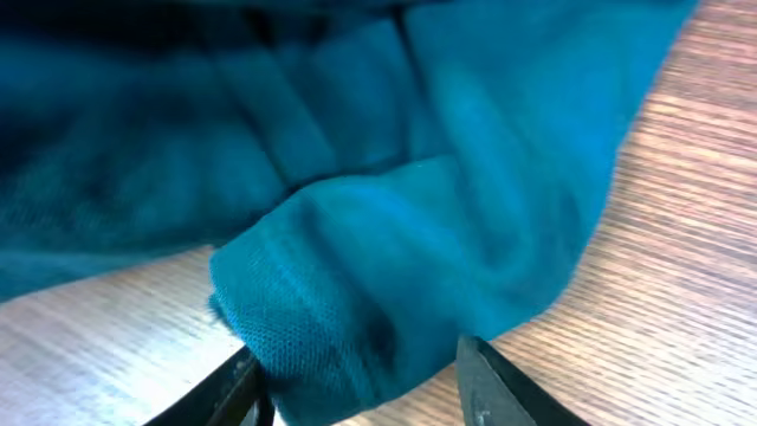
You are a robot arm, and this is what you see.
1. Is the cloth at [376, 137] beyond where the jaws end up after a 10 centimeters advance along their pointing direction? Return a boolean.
False
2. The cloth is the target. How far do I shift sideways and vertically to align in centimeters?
Right: 0.0 centimeters and up: 4.0 centimeters
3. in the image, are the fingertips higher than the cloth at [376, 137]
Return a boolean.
False
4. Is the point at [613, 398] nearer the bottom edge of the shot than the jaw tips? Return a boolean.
True
